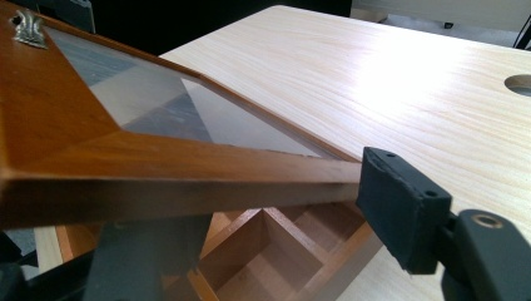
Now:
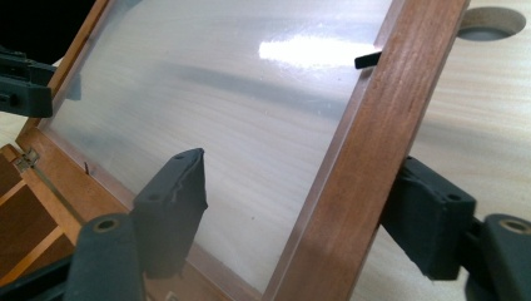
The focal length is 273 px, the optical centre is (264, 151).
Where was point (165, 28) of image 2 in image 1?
[286, 35]
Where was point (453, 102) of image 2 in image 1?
[497, 126]
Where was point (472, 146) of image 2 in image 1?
[503, 150]
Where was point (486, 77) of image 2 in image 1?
[524, 117]
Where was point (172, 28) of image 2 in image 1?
[292, 37]
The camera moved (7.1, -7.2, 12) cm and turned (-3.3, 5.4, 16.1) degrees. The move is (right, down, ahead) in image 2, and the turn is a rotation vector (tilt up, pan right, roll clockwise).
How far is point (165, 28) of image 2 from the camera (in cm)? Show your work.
Match in image 1: (286, 35)
Lens distortion: small
Corrected for the turn = (286, 35) rotated by (3.3, -5.4, -16.1) degrees = (225, 18)
Disparity in x = 225 - 165 = 60 px
Pixels from centre = 225 - 264 = -39 px
Depth = (focal length * move right - pixels from centre * move ahead) / disparity = (273 * 7.1 - (-39) * 12) / 60 = (1938.3 - (-468)) / 60 = 2406.3 / 60 = 40.1 cm
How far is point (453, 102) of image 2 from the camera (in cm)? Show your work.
Match in image 1: (497, 126)
Lens distortion: small
Corrected for the turn = (497, 126) rotated by (3.3, -5.4, -16.1) degrees = (442, 56)
Disparity in y = 56 - 102 = -46 px
Pixels from centre = 56 - 151 = -95 px
Depth = (focal length * move down - pixels from centre * move ahead) / disparity = (273 * (-7.2) - (-95) * 12) / (-46) = (-1965.6 - (-1140)) / (-46) = -825.6 / (-46) = 17.9 cm
